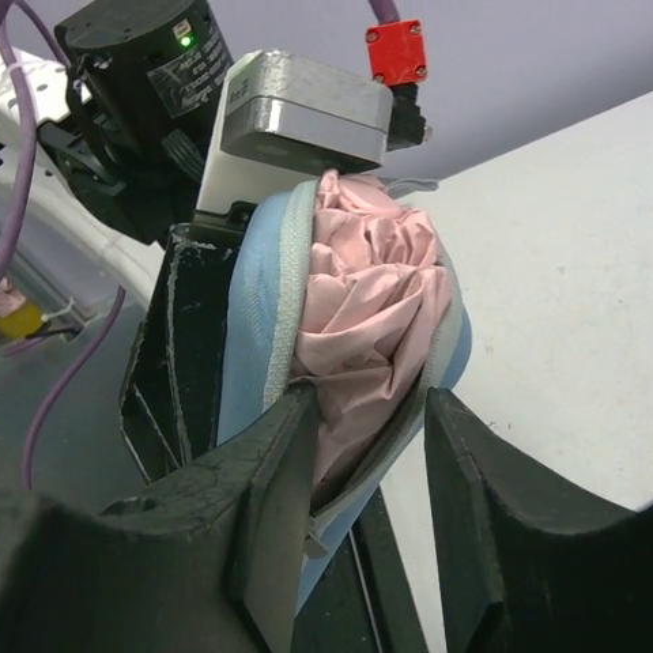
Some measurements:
Looking at this picture, how long is the pink fabric near x=378, y=291, in centimeters? Roughly is fine.
Roughly 7 centimetres.
The pink fabric near x=378, y=291: how wide, in centimeters? Roughly is fine.
I'd say 3 centimetres.
What's the depth of the pink fabric near x=378, y=291 in this frame, in centimeters? Roughly is fine.
Its depth is about 14 centimetres.
